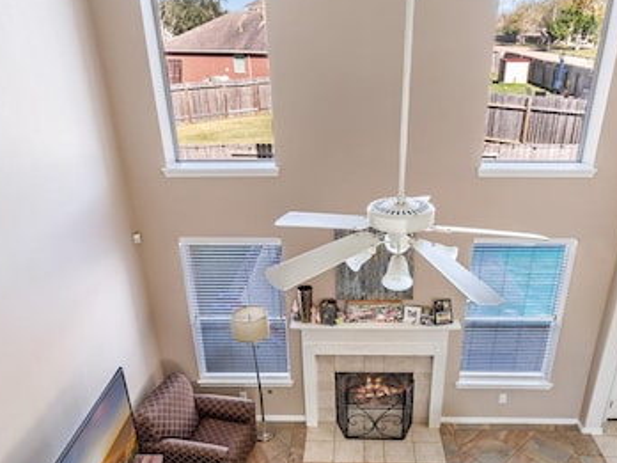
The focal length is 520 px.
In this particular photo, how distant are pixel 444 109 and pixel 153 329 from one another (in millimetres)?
3802

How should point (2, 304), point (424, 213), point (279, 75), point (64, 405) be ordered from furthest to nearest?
point (279, 75) → point (64, 405) → point (2, 304) → point (424, 213)

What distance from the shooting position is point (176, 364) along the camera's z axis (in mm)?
5970

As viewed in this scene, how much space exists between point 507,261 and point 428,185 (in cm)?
125

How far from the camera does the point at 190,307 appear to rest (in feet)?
18.6

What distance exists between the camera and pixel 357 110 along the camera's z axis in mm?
4732

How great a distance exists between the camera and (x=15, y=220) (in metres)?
3.51

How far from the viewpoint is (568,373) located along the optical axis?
5547mm

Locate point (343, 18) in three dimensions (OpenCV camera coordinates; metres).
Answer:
(0.31, -1.77, 4.47)

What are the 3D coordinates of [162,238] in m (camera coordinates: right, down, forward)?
(-1.47, 0.09, 5.37)

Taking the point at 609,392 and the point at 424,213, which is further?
the point at 609,392

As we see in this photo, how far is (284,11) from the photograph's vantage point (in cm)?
451

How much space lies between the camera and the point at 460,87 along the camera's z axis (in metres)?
4.57

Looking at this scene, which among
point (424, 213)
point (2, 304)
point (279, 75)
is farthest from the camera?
point (279, 75)

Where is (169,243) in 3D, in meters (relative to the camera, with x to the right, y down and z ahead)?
(-1.40, 0.14, 5.39)

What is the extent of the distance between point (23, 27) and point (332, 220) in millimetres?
2661

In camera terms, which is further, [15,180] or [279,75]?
[279,75]

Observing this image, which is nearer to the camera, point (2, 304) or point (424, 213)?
point (424, 213)

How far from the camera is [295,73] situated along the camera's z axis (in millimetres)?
4673

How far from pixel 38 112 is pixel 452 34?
10.7ft

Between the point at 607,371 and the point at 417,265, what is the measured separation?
96.1 inches

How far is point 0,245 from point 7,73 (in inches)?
43.5

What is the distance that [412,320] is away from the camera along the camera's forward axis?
5.32 m
